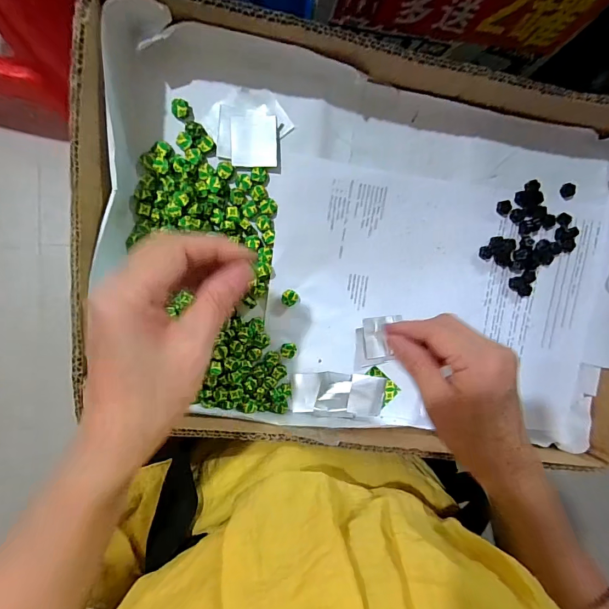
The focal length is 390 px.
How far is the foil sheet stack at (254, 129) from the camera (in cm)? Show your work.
Edge pixels: (204, 125), (293, 125)
Actual size ≈ 6.6 cm
Size in the image = 293 - 204 = 89 px
Depth = focal length × actual size / size in the image = 390 × 6.6 / 89 = 28.9 cm
